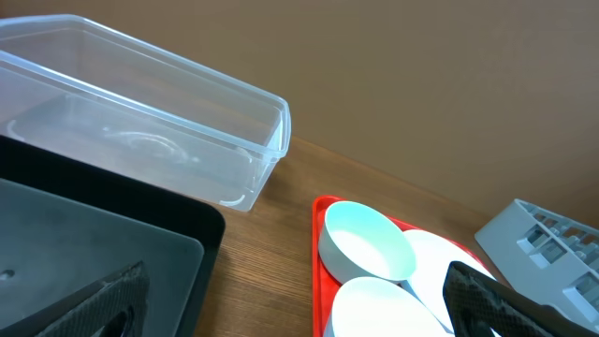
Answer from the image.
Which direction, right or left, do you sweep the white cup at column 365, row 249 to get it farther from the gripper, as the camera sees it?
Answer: right
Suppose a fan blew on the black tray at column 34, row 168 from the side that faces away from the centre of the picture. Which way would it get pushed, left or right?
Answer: right
